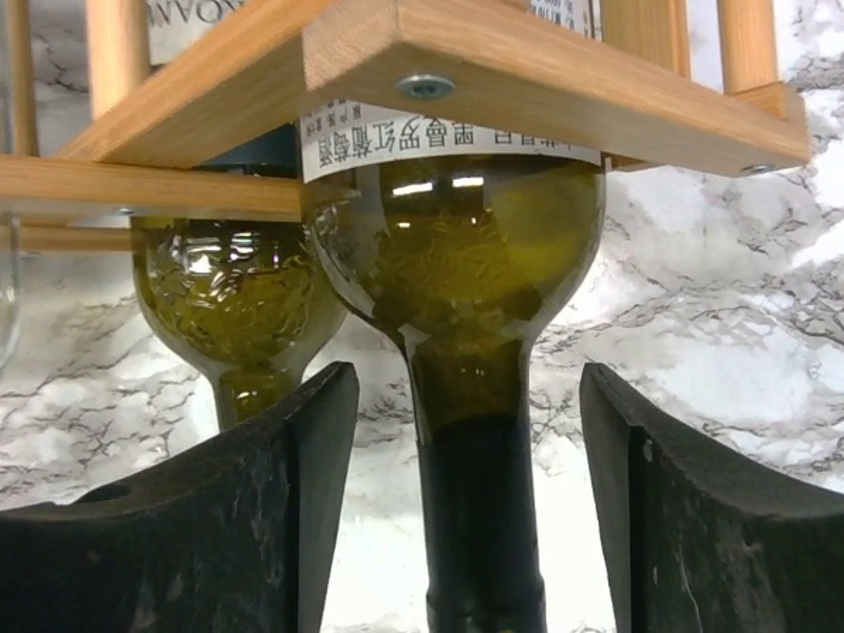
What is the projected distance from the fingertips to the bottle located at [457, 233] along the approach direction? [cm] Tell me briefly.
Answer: Still 0.8 cm.
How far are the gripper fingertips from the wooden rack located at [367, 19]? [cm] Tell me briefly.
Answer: It measures 9.7 cm.
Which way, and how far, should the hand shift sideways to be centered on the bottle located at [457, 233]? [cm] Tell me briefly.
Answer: Close to 0.2 cm left.
